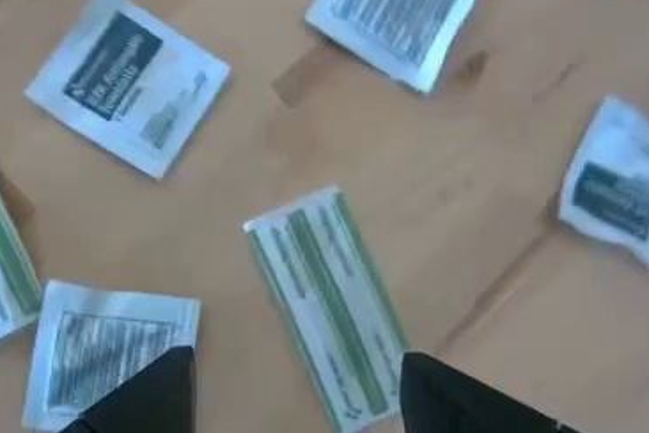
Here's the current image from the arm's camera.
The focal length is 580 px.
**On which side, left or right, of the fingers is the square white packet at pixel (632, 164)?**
right

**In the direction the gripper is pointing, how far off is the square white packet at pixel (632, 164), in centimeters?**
14.0

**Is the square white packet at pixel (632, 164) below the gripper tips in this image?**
no

